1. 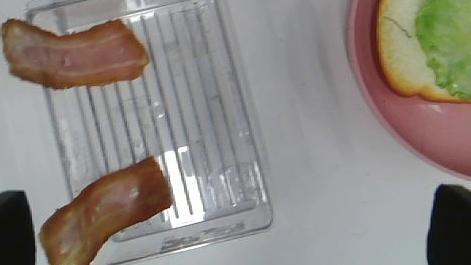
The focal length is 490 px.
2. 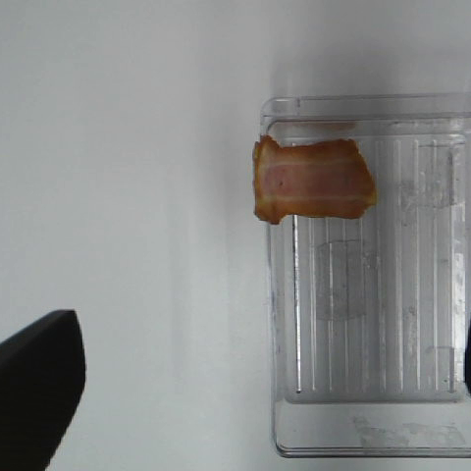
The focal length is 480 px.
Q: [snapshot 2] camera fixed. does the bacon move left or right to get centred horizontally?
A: left
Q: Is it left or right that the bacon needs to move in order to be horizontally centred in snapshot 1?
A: right
